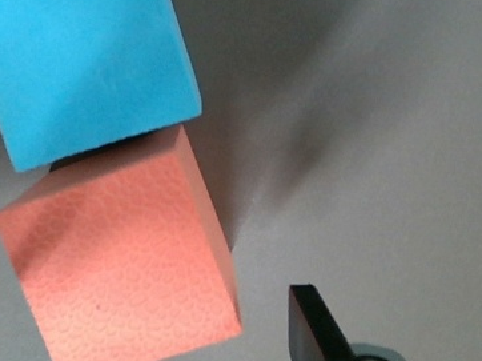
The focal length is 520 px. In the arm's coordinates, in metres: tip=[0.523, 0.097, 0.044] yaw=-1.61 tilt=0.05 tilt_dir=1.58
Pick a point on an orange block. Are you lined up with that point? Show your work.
Orange block: pixel (113, 241)
Going straight down, the gripper lands at: (138, 297)
Gap right in the image ≈ -0.006 m
Gap up in the image ≈ 0.023 m
Image right, in the arm's axes = (cos(yaw), sin(yaw)) = (cos(-1.61), sin(-1.61)) = (-0.039, -0.999)
Image up, in the arm's axes = (-sin(yaw), cos(yaw)) = (0.999, -0.039)
Move = gap right × image right + gap up × image up = -0.006 × (-0.039, -0.999) + 0.023 × (0.999, -0.039) = (0.023, 0.005) m
New position = tip + move = (0.523, 0.097) + (0.023, 0.005) = (0.546, 0.102) m
Distance to move = √(0.023² + 0.005²) = 0.024 m
Lined up (within 0.02 m)? 0.024 ≥ 0.02, so no
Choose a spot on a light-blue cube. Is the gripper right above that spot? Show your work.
Light-blue cube: pixel (69, 24)
Going straight down, the gripper lands at: (138, 297)
Gap right in the image ≈ -0.016 m
Gap up in the image ≈ 0.085 m
Image right, in the arm's axes = (cos(yaw), sin(yaw)) = (cos(-1.61), sin(-1.61)) = (-0.039, -0.999)
Image up, in the arm's axes = (-sin(yaw), cos(yaw)) = (0.999, -0.039)
Move = gap right × image right + gap up × image up = -0.016 × (-0.039, -0.999) + 0.085 × (0.999, -0.039) = (0.086, 0.013) m
New position = tip + move = (0.523, 0.097) + (0.086, 0.013) = (0.609, 0.110) m
Distance to move = √(0.086² + 0.013²) = 0.087 m
Lined up (within 0.02 m)? 0.087 ≥ 0.02, so no
